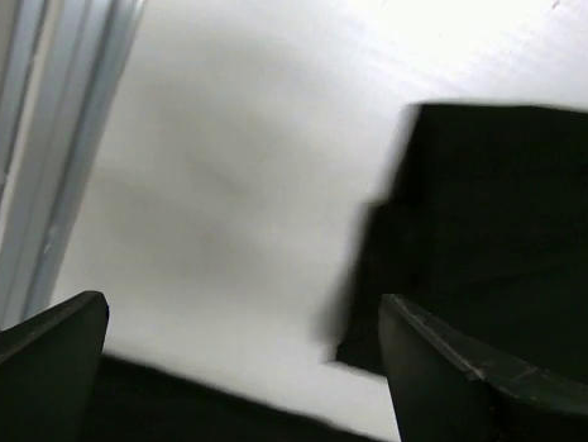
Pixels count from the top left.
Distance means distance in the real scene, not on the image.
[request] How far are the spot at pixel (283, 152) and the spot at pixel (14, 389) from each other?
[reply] 16.3 centimetres
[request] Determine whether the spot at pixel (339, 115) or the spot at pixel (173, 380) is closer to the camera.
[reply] the spot at pixel (339, 115)
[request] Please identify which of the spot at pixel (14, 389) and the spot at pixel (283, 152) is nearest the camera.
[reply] the spot at pixel (14, 389)
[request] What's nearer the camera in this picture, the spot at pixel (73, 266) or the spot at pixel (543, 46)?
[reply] the spot at pixel (543, 46)
